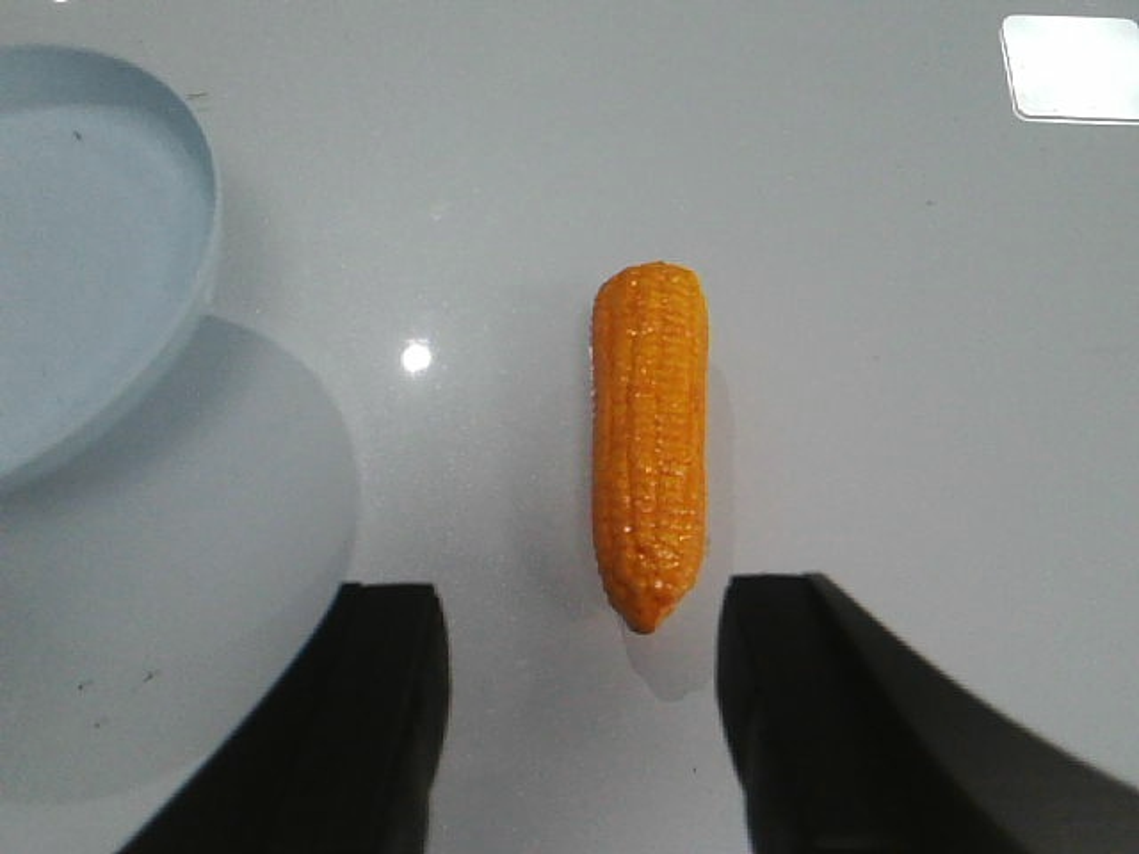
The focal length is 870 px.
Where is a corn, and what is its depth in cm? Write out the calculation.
Location: (650, 312)
Opposite edges: (650, 264), (650, 630)
Apparent size = 630 - 264 = 366 px
Real size ≈ 13.2 cm
Distance from the camera = focal length · real size / apparent size = 870 · 13.2 / 366 = 31.4 cm
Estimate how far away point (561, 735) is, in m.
0.293
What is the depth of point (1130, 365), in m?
0.347
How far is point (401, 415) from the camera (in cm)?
35.1
